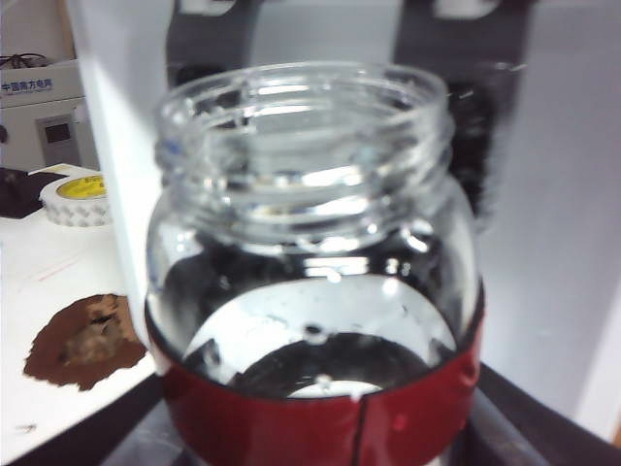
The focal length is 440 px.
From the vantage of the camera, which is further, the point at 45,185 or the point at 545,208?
the point at 45,185

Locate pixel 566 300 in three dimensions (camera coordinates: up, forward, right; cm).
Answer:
(-2.6, 17.0, 9.6)

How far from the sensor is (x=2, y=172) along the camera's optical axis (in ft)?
1.749

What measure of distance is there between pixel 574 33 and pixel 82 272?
387 mm

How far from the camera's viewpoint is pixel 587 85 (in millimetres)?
145

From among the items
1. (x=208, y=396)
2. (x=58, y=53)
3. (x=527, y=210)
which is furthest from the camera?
(x=58, y=53)

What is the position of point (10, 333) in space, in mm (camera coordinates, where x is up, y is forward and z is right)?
(-71, 308, -213)

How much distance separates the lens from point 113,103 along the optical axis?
0.218m

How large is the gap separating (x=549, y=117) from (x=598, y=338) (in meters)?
0.081

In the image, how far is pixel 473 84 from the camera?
0.145 metres

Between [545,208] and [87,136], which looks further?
[87,136]

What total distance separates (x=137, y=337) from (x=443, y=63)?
26.3 cm

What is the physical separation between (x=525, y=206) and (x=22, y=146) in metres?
1.634

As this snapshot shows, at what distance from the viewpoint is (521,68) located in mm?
144

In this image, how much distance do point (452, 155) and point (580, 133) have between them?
44 mm

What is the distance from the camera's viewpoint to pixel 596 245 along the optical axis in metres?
0.156

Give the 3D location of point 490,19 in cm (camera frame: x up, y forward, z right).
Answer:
(6.5, 13.6, 5.4)

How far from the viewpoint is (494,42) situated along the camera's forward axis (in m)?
0.140

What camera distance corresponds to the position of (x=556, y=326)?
17.6cm

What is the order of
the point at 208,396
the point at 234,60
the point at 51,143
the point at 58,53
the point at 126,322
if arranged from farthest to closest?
the point at 58,53 > the point at 51,143 > the point at 126,322 > the point at 234,60 > the point at 208,396

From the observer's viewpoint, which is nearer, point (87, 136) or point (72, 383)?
point (72, 383)

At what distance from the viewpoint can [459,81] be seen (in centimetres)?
14.5

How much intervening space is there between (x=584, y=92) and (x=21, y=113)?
1.633 meters
